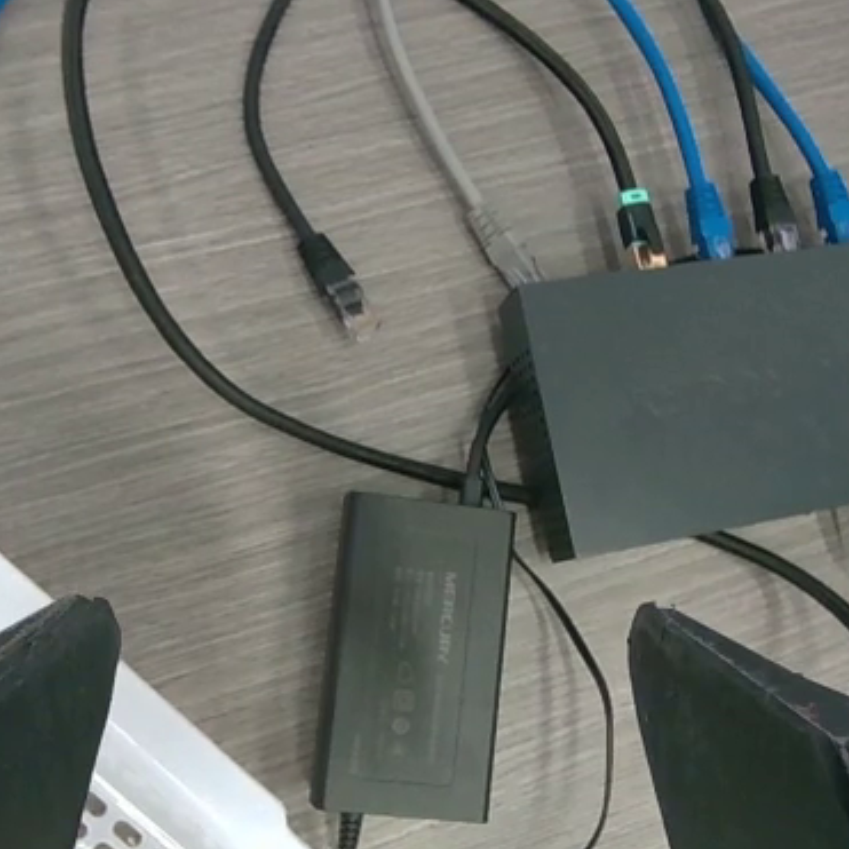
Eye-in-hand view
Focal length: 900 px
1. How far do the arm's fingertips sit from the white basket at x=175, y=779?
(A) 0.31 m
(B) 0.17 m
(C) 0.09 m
(C) 0.09 m
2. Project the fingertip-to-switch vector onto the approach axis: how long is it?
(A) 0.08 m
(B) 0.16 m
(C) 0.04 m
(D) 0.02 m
(B) 0.16 m
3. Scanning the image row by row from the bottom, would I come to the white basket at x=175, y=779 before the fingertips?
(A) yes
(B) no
(A) yes
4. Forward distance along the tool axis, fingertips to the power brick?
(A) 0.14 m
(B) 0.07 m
(B) 0.07 m
